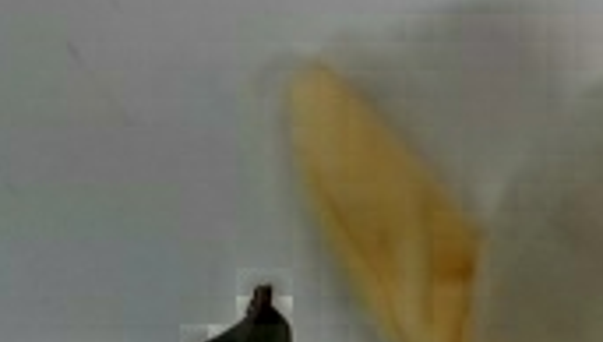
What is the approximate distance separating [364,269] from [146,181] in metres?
0.041

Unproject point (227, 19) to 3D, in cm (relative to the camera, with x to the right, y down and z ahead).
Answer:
(-1.3, -2.6, 18.8)

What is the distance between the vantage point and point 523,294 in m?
0.166

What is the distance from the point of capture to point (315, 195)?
0.182m

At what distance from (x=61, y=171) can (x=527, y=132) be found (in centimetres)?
8.0

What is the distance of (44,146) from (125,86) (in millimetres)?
17

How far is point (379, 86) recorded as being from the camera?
0.187 m

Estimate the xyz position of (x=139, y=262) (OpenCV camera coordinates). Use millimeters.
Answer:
(-28, 16, 188)

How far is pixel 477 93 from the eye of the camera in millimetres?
187

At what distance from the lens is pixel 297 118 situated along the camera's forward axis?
183 millimetres

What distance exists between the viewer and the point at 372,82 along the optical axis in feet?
0.614

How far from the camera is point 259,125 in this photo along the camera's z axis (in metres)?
0.188

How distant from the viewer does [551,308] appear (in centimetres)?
16.3

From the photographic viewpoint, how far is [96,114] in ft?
0.619

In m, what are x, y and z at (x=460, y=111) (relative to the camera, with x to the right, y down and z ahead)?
(0.027, -0.010, 0.187)

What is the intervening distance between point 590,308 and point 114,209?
8.1 cm

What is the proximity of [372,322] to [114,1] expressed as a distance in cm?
7.1
